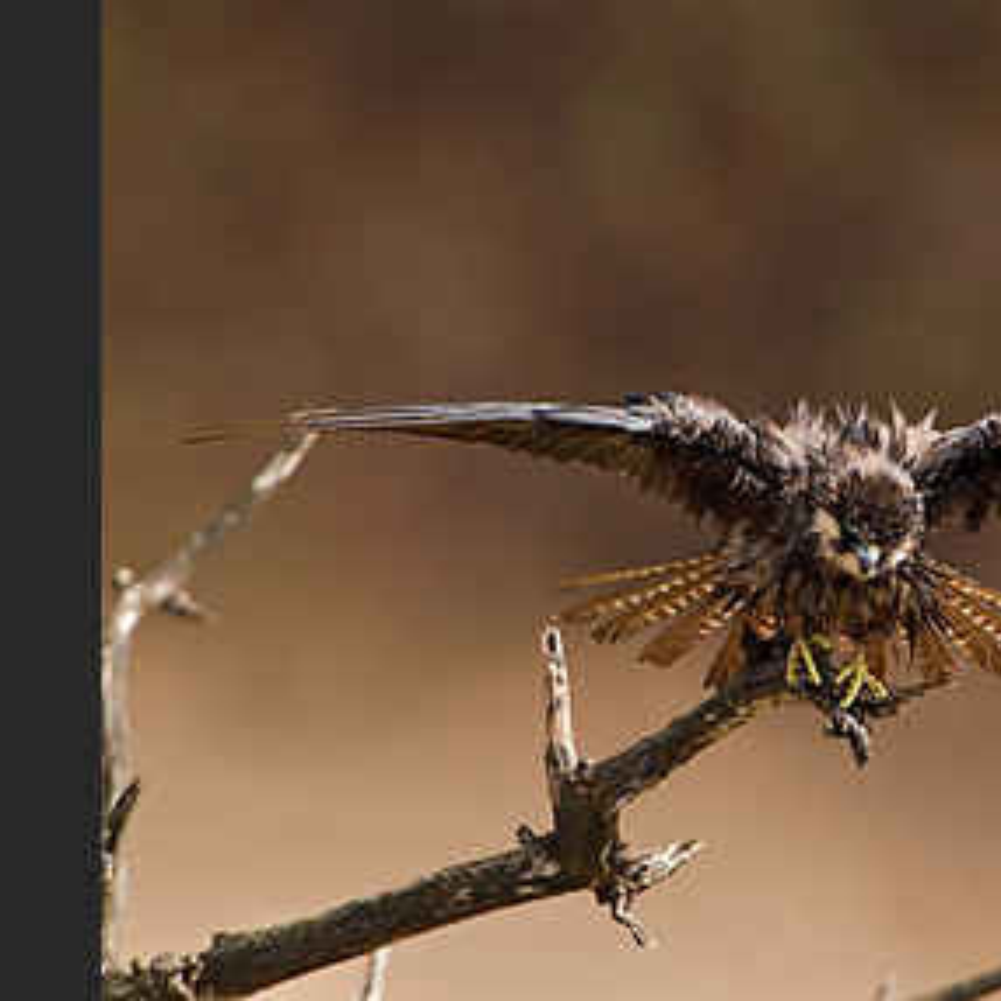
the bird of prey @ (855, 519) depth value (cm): 175
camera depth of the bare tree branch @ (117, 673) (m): 2.04
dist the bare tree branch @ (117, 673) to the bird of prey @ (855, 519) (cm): 60
